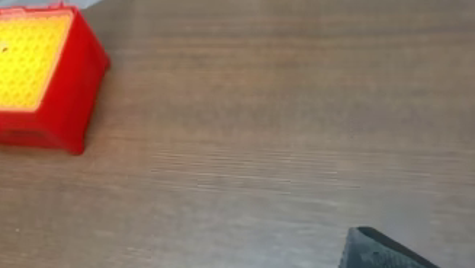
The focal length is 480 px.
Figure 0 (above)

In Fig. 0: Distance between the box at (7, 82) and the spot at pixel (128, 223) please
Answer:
Best guess: 120 millimetres.
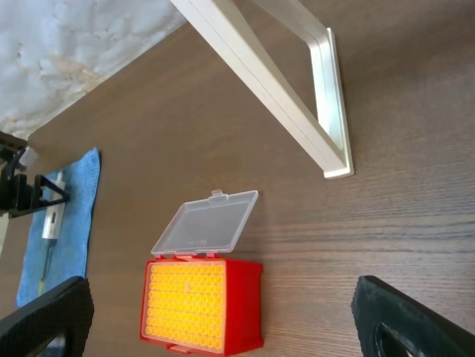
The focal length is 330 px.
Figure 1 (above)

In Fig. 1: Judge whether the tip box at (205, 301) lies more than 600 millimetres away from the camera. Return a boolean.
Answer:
false
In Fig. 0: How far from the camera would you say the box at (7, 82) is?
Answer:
About 288 millimetres from the camera.
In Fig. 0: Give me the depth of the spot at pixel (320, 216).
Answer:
About 275 millimetres.
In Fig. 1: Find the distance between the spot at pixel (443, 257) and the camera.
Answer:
The camera is 252 millimetres from the spot at pixel (443, 257).
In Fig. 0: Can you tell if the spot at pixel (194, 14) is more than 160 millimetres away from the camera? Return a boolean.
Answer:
true
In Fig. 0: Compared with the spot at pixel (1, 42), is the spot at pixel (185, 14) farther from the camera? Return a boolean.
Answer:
true
